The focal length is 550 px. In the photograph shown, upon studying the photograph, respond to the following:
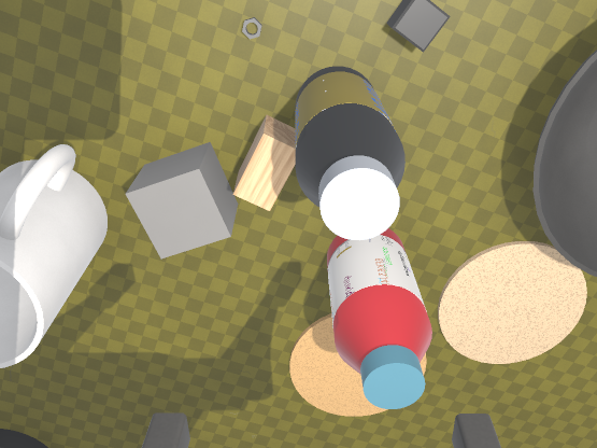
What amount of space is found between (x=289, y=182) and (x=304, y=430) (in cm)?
21.9

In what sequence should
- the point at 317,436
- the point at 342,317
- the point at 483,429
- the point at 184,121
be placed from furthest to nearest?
1. the point at 317,436
2. the point at 184,121
3. the point at 342,317
4. the point at 483,429

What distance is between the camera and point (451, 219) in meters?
0.359

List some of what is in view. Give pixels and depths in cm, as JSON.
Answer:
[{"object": "bottle", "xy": [347, 153], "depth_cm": 21.6}, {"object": "mug", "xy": [24, 253], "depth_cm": 26.5}, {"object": "nut", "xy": [245, 30], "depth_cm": 30.0}, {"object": "block", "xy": [267, 164], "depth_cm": 30.3}, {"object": "cube", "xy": [184, 200], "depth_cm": 30.3}, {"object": "coaster", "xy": [511, 303], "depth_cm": 38.5}]

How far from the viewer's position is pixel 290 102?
323 mm

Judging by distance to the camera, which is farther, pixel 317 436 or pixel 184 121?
pixel 317 436

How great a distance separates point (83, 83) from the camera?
31.8 cm

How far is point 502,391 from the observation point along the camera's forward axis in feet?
1.406

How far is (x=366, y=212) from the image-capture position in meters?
0.208

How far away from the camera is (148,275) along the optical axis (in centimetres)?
37.7

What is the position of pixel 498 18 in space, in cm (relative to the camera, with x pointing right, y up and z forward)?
(11.0, 11.2, 30.3)

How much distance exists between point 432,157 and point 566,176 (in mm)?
81

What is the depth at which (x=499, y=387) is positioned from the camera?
426mm

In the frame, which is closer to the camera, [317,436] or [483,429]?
[483,429]

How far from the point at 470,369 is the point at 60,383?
315mm

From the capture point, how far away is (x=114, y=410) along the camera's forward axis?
17.13 inches

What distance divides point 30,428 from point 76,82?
290mm

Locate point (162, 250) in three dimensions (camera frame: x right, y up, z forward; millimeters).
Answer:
(-78, -15, 318)
